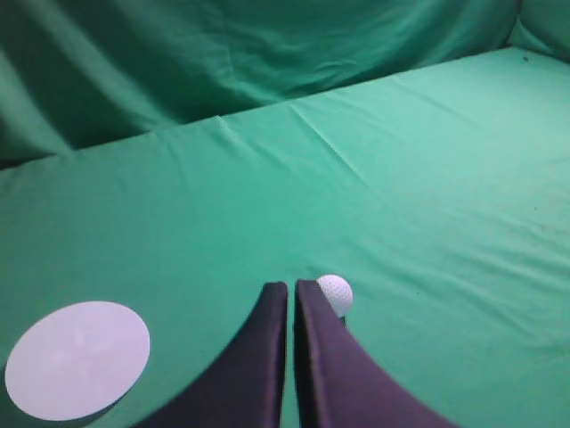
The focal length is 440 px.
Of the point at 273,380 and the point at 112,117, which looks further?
the point at 112,117

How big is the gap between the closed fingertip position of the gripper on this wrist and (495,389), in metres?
0.311

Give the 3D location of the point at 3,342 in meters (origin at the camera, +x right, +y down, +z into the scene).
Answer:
(-0.267, 0.136, 0.419)

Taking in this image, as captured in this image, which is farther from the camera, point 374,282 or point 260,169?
point 260,169

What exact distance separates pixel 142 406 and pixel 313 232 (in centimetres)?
25.3

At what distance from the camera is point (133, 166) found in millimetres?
665

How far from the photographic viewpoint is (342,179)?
0.602 meters

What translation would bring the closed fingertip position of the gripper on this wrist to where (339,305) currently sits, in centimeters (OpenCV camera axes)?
(4.7, 6.3, 27.3)

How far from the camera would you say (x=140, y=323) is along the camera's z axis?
0.423m

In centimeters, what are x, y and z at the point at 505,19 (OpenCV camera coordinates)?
(46.8, -38.2, 93.9)

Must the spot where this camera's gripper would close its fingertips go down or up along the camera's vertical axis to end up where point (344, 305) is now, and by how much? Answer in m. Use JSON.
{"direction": "down", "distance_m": 0.064}

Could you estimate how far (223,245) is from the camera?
0.510 m

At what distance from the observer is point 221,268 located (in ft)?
1.577

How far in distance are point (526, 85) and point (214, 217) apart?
63.2cm

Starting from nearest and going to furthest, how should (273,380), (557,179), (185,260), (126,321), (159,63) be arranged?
1. (273,380)
2. (126,321)
3. (185,260)
4. (557,179)
5. (159,63)

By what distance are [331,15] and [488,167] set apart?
400 mm

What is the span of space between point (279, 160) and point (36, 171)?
1.209 feet

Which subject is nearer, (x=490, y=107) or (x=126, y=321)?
(x=126, y=321)

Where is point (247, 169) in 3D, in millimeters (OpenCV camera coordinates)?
(-55, -43, 638)

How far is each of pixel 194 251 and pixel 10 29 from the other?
1.393 feet

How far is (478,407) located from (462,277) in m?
0.137

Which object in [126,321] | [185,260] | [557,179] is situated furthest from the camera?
[557,179]

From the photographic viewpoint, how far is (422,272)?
0.457 m

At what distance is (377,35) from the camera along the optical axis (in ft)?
2.798

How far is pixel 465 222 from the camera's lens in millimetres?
516

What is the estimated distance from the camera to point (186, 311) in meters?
0.437

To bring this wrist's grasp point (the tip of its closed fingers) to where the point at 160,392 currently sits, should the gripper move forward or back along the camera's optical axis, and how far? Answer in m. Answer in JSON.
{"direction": "forward", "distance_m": 0.250}
